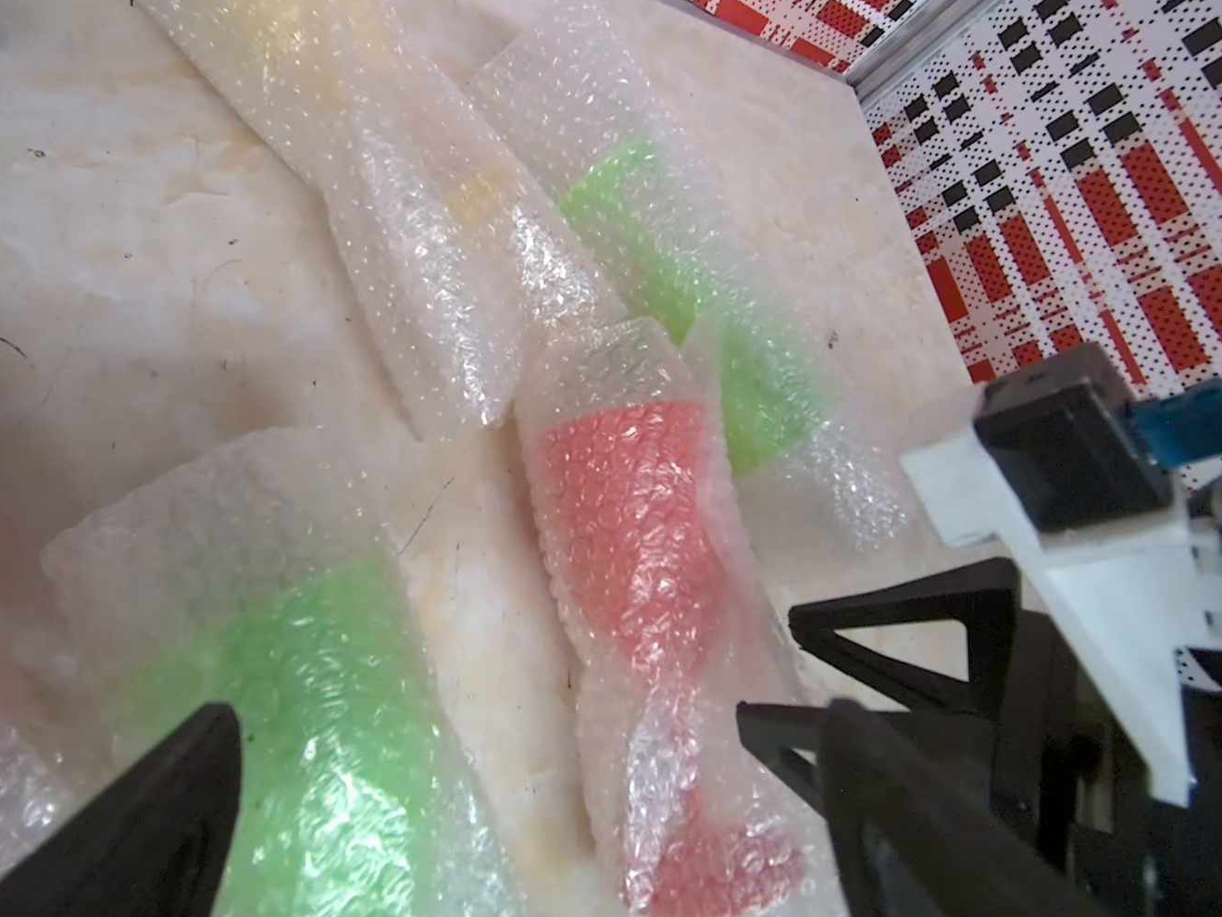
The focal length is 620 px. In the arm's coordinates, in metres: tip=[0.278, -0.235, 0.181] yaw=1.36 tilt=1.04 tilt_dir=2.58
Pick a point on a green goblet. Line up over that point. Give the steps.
Green goblet: pixel (301, 678)
Spot straight below the gripper: (356, 731)
Gap right in the image ~ -0.017 m
Gap up in the image ~ 0.012 m
Image right, in the arm's axes = (cos(yaw), sin(yaw)) = (cos(1.36), sin(1.36)) = (0.209, 0.978)
Image up, in the arm's axes = (-sin(yaw), cos(yaw)) = (-0.978, 0.209)
Move = gap right * image right + gap up * image up = -0.017 * (0.209, 0.978) + 0.012 * (-0.978, 0.209) = (-0.015, -0.014) m
Target = tip + move = (0.278, -0.235) + (-0.015, -0.014) = (0.263, -0.249) m
Distance to move = sqrt((-0.015)**2 + (-0.014)**2) = 0.021 m
Lined up already (within 0.02 m)? 0.021 >= 0.02, so no
